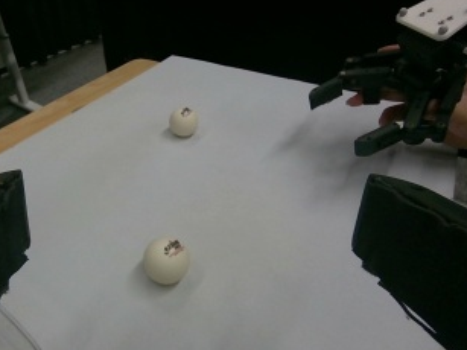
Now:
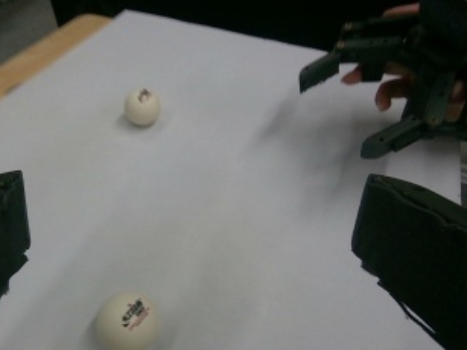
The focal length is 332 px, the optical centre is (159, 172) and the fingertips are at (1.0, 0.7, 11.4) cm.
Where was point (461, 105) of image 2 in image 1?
[434, 116]
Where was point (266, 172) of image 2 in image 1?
[283, 174]
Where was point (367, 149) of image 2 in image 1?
[360, 148]
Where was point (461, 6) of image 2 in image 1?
[425, 41]
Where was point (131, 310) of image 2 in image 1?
[171, 244]
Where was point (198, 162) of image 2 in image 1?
[227, 164]
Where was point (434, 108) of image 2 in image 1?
[411, 116]
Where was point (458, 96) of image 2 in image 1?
[433, 109]
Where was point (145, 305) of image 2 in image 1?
[181, 244]
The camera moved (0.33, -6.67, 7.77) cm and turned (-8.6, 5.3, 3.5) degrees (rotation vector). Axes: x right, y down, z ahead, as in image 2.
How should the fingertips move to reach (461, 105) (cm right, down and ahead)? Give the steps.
In image 1: (434, 116)
Lens distortion: small
Corrected for the turn = (434, 116) rotated by (8.6, -5.3, -3.5) degrees = (390, 53)
Parallax in x = 390 - 461 = -71 px
Pixels from centre = 390 - 159 = 231 px
Depth = (focal length · move right - pixels from centre · move ahead) / parallax = (332 · 0.33 - 231 · 7.77) / (-71) = (109.56 - 1794.87) / (-71) = -1685.31 / (-71) = 23.7 cm
Right of the camera ≈ 21.8 cm
Down from the camera ≈ -4.8 cm
From the fingertips = (right, down, depth) - fingertips = (21.8, -4.8, 23.7) - (1.0, 0.7, 11.4) = (20.8, -5.5, 12.3) cm
Would the fingertips close on that exact spot? no
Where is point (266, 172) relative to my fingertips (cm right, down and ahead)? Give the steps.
In image 1: (283, 174)
Lens distortion: small
Corrected for the turn = (283, 174) rotated by (8.6, -5.3, -3.5) degrees = (249, 118)
Parallax in y = 118 - 172 = -54 px
Pixels from centre = 118 - 172 = -54 px
Depth = (focal length · move down - pixels from centre · move ahead) / parallax = (332 · (-6.67) - (-54) · 7.77) / (-54) = (-2214.44 - (-419.58)) / (-54) = -1794.86 / (-54) = 33.2 cm
Right of the camera = (x - centre x) · depth / focal length = (266 - 159) · 33.2 / 332 = 10.7 cm
Down from the camera = (y - centre y) · depth / focal length = (172 - 172) · 33.2 / 332 = 0.0 cm
From the fingertips = (right, down, depth) - fingertips = (10.7, 0.0, 33.2) - (1.0, 0.7, 11.4) = (9.7, -0.7, 21.8) cm
Would the fingertips close on that exact spot? no
